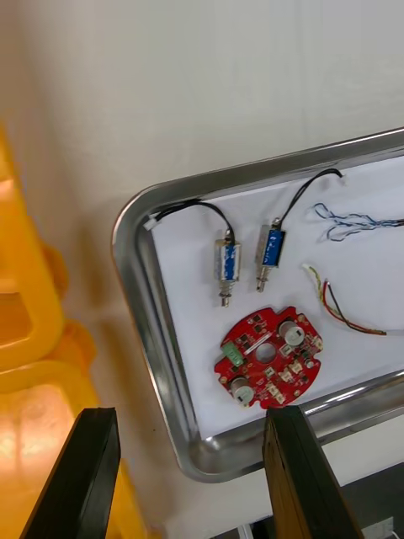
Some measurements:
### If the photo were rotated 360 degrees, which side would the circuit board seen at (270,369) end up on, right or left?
right

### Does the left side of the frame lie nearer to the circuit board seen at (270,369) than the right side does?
no

